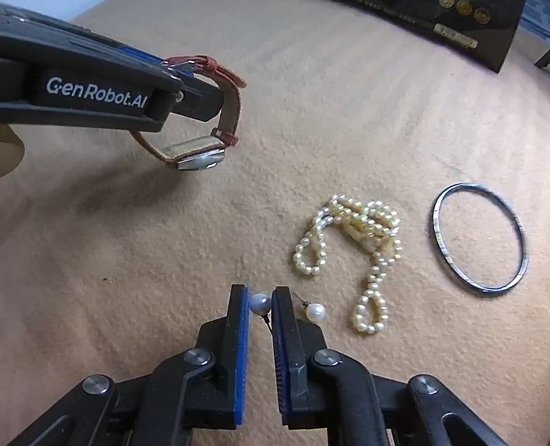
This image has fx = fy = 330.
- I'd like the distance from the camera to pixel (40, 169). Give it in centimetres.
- 19.3 centimetres
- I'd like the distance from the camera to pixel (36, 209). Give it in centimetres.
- 17.6 centimetres
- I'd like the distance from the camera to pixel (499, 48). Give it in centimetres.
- 22.5 centimetres
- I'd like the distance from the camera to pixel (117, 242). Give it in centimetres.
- 16.5 centimetres
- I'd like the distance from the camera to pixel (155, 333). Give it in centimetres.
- 14.1 centimetres
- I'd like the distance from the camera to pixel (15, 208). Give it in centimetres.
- 17.7 centimetres
